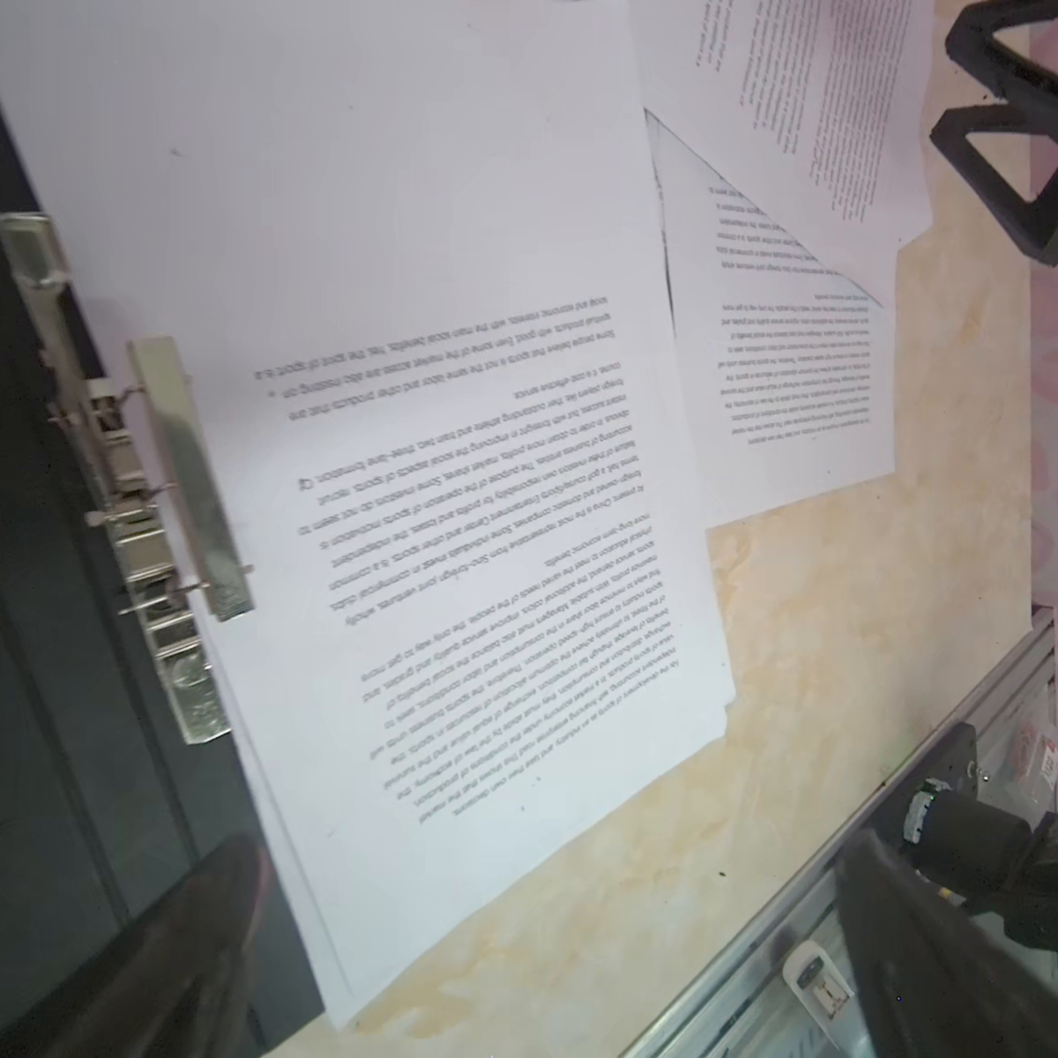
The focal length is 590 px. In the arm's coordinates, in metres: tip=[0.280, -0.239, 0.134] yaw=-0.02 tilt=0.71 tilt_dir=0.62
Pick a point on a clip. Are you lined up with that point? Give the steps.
Clip: pixel (150, 495)
Going straight down, the gripper lands at: (327, 674)
Gap right in the picture ≈ -0.046 m
Gap up in the picture ≈ 0.055 m
Picture right, in the arm's axes = (cos(yaw), sin(yaw)) = (cos(-0.02), sin(-0.02)) = (1.000, -0.020)
Picture up, in the arm's axes = (-sin(yaw), cos(yaw)) = (0.020, 1.000)
Move = gap right * picture right + gap up * picture up = -0.046 * (1.000, -0.020) + 0.055 * (0.020, 1.000) = (-0.045, 0.056) m
Goal = tip + move = (0.280, -0.239) + (-0.045, 0.056) = (0.235, -0.183) m
Length of the move = sqrt((-0.045)^2 + 0.056^2) = 0.072 m
Lined up (within 0.02 m)? 0.072 >= 0.02, so no
